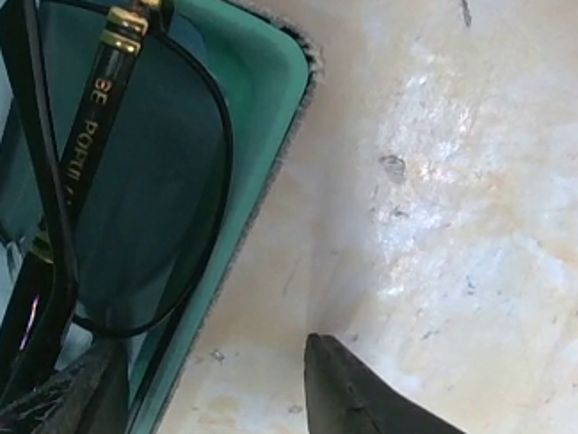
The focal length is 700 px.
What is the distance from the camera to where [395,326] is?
0.492 feet

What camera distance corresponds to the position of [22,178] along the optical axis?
0.132 meters

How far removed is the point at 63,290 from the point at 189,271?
0.104 feet

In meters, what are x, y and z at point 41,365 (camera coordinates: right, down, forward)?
(-0.042, 0.025, 0.115)

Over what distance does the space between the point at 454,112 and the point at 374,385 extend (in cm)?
5.5

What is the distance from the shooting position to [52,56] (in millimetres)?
123

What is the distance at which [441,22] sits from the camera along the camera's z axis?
0.425 ft

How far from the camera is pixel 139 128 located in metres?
0.129

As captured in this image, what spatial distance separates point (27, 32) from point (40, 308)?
44 millimetres

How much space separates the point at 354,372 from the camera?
4.63 inches

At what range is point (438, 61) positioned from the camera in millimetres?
132

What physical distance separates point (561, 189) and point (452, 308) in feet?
0.105

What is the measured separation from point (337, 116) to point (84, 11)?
0.050 m

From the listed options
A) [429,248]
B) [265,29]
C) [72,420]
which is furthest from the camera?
[429,248]

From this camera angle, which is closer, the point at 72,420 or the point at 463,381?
the point at 72,420

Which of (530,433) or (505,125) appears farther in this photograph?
(530,433)

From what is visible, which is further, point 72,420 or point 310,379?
point 310,379

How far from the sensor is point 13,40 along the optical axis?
108mm

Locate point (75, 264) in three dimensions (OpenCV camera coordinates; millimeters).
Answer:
(-34, 8, 109)

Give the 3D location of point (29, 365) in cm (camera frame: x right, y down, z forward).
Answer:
(-4.4, 2.5, 11.4)

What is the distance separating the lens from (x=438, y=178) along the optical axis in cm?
13.9

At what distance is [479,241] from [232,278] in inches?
2.00

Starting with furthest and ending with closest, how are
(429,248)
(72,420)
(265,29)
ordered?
(429,248)
(265,29)
(72,420)
